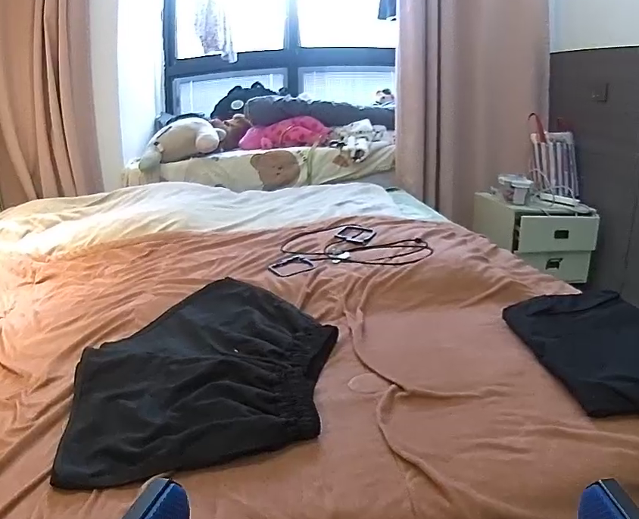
Question: which is deeper the spot at (x=351, y=220) or the spot at (x=410, y=431)
Answer: The spot at (x=351, y=220).

Question: Say the depth of the spot at (x=244, y=421).
Answer: 43.6 cm.

Question: Which has more distance from the camera: the spot at (x=403, y=395) or the spot at (x=188, y=228)?
Answer: The spot at (x=188, y=228).

Question: What's the distance to the spot at (x=148, y=433) from the camera position?
Answer: 42.1 cm.

